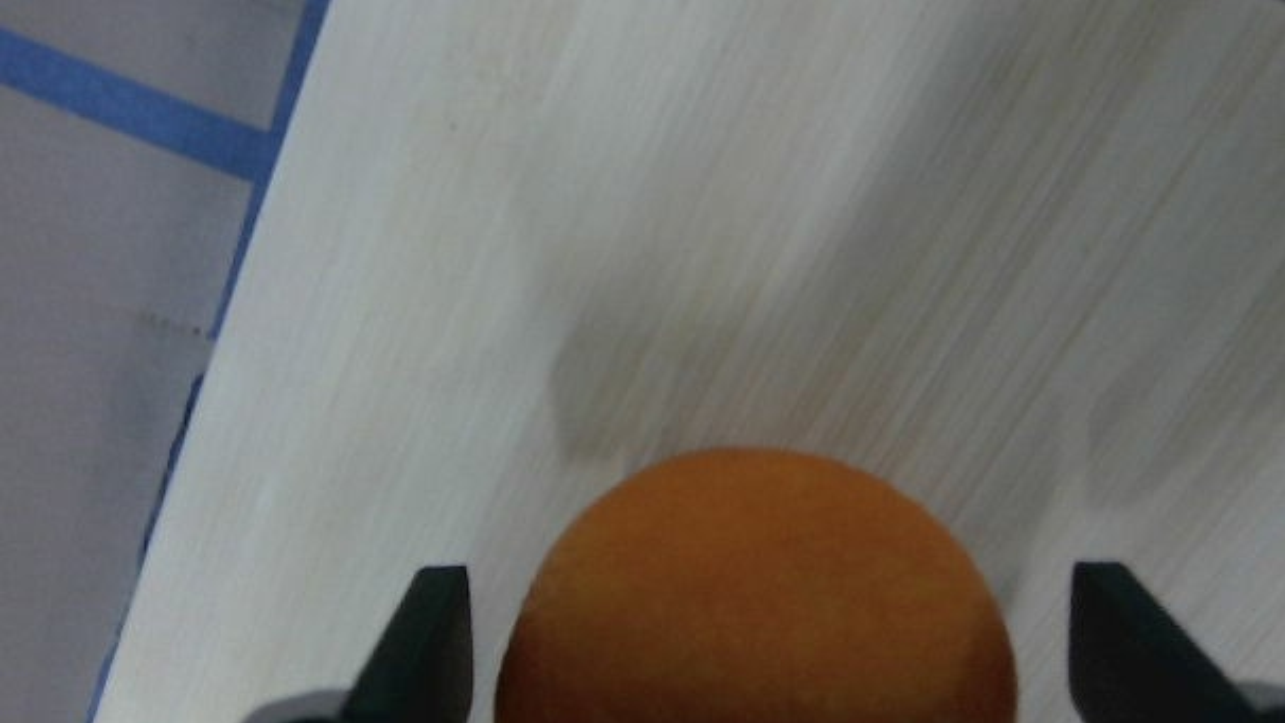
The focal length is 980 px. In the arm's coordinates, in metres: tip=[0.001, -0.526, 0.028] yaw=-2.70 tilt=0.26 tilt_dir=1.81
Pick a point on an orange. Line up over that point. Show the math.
Orange: pixel (743, 596)
Spot straight below the gripper: (759, 549)
Gap right in the image ≈ -0.003 m
Gap up in the image ≈ 0.029 m, ignoring height (the point only appears below the landing spot because of the viewpoint)
Image right, in the arm's axes = (cos(yaw), sin(yaw)) = (cos(-2.70), sin(-2.70)) = (-0.904, -0.427)
Image up, in the arm's axes = (-sin(yaw), cos(yaw)) = (0.427, -0.904)
Move = gap right * image right + gap up * image up = -0.003 * (-0.904, -0.427) + 0.029 * (0.427, -0.904) = (0.015, -0.025) m
Goal = tip + move = (0.001, -0.526) + (0.015, -0.025) = (0.016, -0.551) m
Length of the move = sqrt(0.015^2 + (-0.025)^2) = 0.029 m
Lined up before the move (within 0.02 m)? 0.029 >= 0.02, so no
